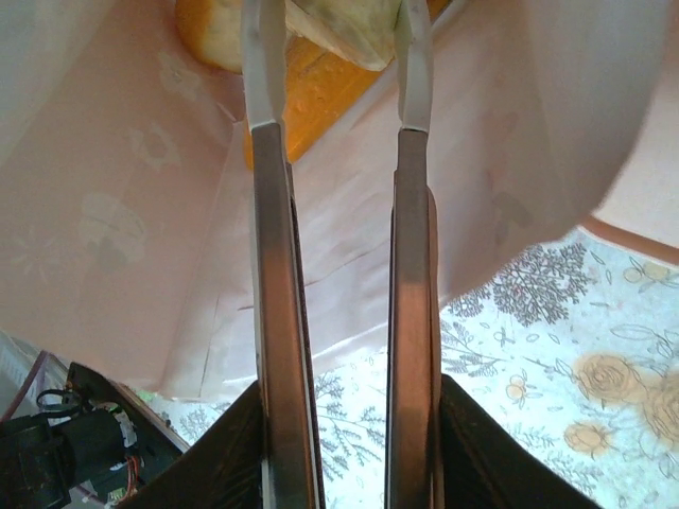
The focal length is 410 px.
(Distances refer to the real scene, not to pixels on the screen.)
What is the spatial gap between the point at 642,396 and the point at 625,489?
5.7 centimetres

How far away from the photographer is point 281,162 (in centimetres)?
9.0

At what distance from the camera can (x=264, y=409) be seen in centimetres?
7.7

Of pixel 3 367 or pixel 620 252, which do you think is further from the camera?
pixel 3 367

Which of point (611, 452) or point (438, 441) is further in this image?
point (611, 452)

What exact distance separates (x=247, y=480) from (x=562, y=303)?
0.770ft

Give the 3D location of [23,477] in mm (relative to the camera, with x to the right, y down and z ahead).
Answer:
(-259, 179, 335)

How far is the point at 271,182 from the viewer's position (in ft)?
0.29

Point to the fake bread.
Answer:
[342, 28]

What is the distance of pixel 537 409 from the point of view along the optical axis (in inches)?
10.12

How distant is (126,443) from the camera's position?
0.43m

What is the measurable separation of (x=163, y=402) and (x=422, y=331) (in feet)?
1.37

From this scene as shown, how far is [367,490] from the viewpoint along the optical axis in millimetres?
318

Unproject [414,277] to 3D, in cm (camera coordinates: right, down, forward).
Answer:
(1.5, 0.4, 8.4)

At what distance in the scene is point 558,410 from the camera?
25.1 cm

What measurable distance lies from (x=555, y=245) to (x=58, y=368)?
562mm

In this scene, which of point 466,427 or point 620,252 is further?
point 620,252

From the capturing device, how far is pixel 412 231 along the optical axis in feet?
0.28
